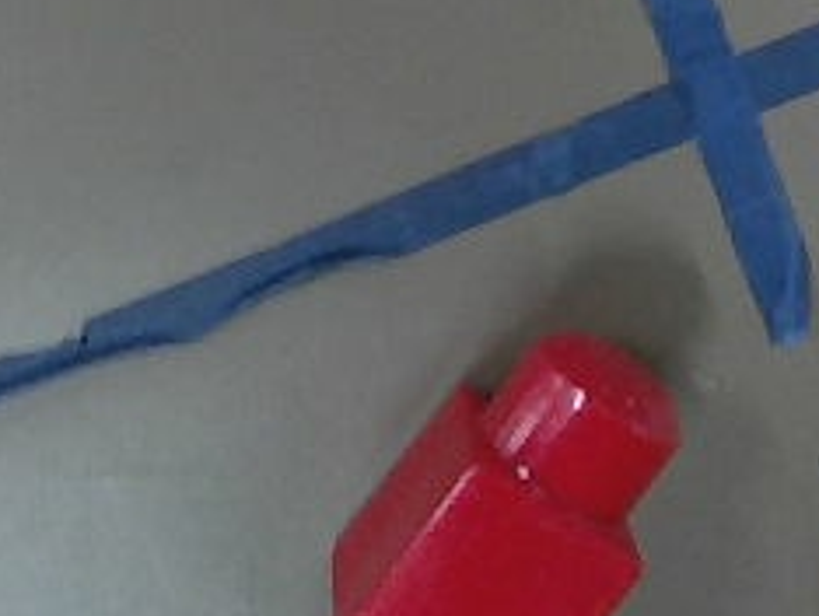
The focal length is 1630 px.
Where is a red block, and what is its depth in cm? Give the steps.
Pixel: (484, 561)
Endpoints: (410, 446), (616, 608)
Size in pixels = sqrt((616 - 410)^2 + (608 - 446)^2) = 262 px
Physical size ≈ 4.0 cm
Depth = focal length * physical size / size in pixels = 1630 * 4.0 / 262 = 24.9 cm
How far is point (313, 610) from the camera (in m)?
0.271
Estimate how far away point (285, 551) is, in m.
0.268
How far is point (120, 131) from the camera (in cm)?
25.1
